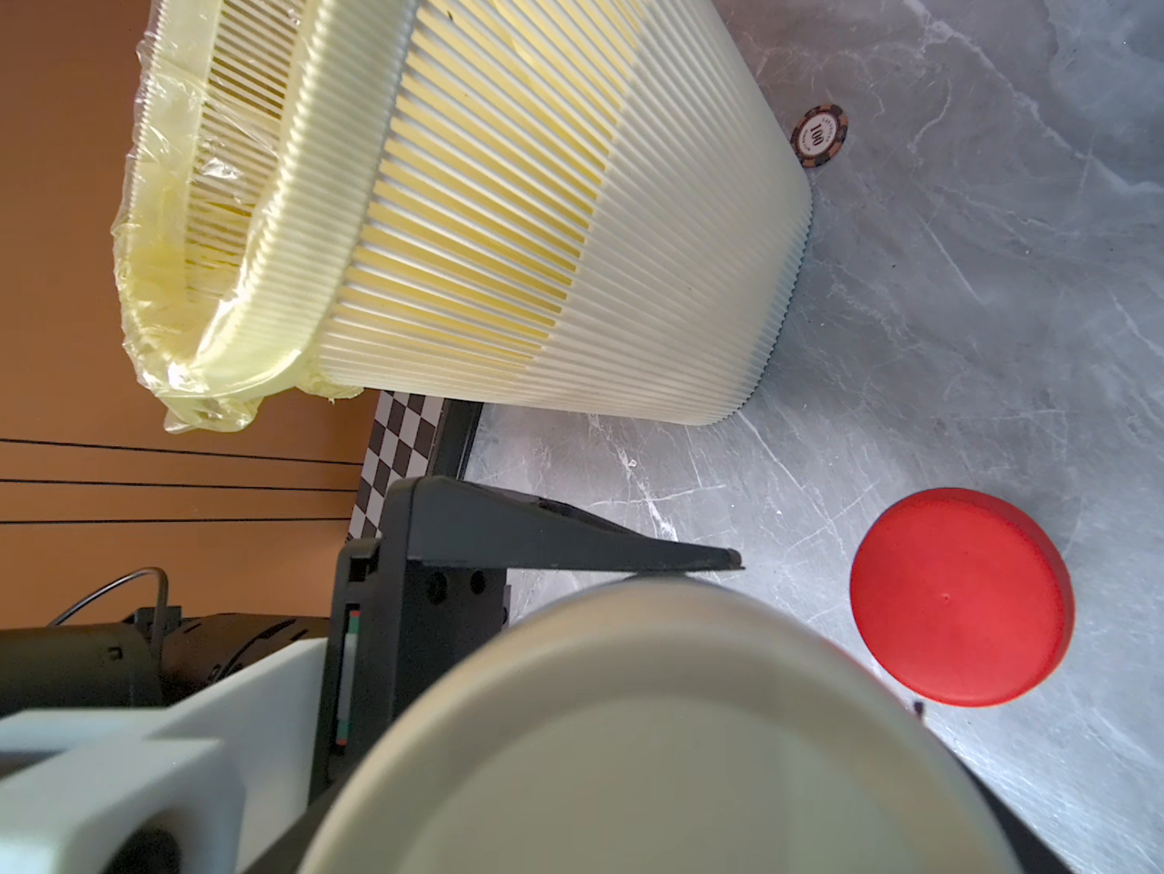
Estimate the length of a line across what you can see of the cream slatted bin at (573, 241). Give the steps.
Physical size ≈ 38.3 cm
Opposite edges: (119, 213), (810, 213)
Size in the image = 810 - 119 = 691 px
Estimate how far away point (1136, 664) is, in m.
0.252
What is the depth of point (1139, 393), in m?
0.259
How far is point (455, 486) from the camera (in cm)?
13.7
